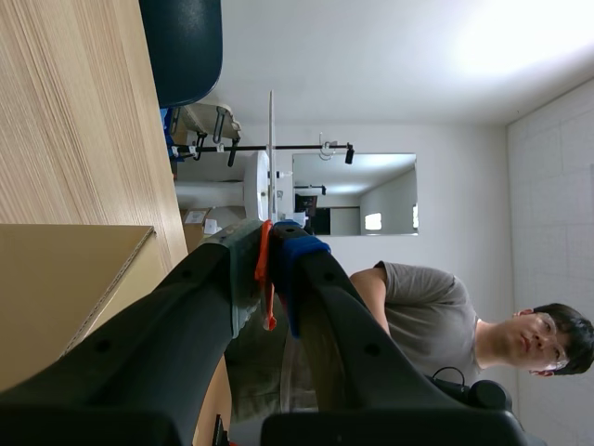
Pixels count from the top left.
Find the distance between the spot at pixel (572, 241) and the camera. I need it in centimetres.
191.4 cm

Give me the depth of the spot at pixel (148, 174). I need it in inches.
17.2 in

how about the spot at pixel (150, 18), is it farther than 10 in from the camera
yes

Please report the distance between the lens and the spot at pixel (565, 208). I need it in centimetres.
195.7 cm

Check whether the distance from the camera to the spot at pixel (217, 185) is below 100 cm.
no

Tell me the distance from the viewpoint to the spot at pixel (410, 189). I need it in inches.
100.8 in

